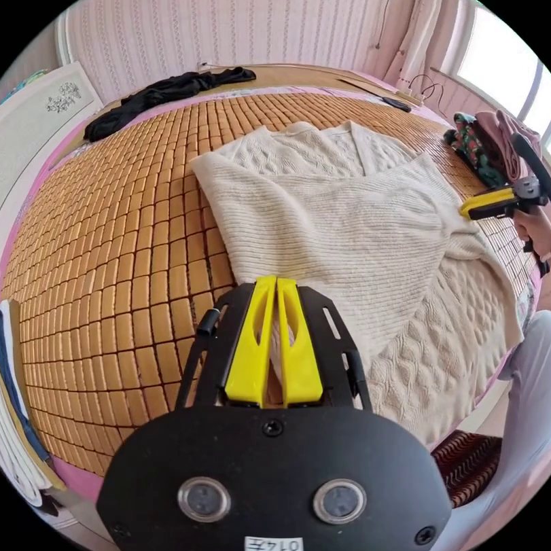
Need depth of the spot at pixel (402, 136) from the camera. ~42.6 cm.
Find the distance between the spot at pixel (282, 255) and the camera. ~21.0 cm.
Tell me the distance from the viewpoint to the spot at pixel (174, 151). ~33.0 cm.
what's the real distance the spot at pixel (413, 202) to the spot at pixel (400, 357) ~27.0 cm.
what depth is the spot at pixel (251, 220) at ~22.2 cm.
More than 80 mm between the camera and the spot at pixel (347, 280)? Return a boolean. True
